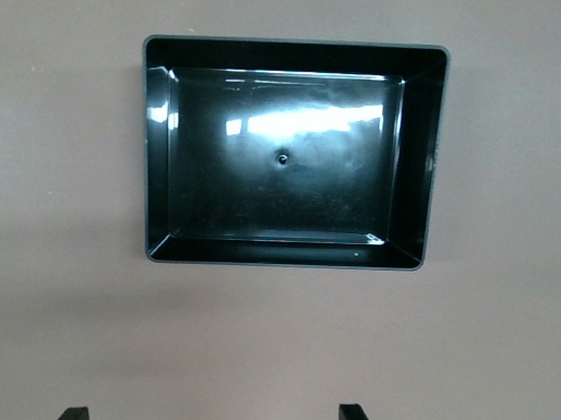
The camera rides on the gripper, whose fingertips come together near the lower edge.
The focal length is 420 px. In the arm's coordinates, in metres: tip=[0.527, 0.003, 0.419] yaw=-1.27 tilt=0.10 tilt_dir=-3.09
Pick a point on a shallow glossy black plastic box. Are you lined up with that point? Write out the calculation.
Shallow glossy black plastic box: at (291, 151)
Where the gripper would land: (239, 236)
Offset right in the image ≈ 0.071 m
Offset up in the image ≈ 0.113 m
Image right, in the arm's axes = (cos(yaw), sin(yaw)) = (cos(-1.27), sin(-1.27)) = (0.296, -0.955)
Image up, in the arm's axes = (-sin(yaw), cos(yaw)) = (0.955, 0.296)
Move = offset right × image right + offset up × image up = 0.071 × (0.296, -0.955) + 0.113 × (0.955, 0.296) = (0.129, -0.034) m
Goal = tip + move = (0.527, 0.003) + (0.129, -0.034) = (0.656, -0.031) m
Length of the move = √(0.129² + (-0.034)²) = 0.133 m
Lined up (within 0.02 m)? 0.133 ≥ 0.02, so no
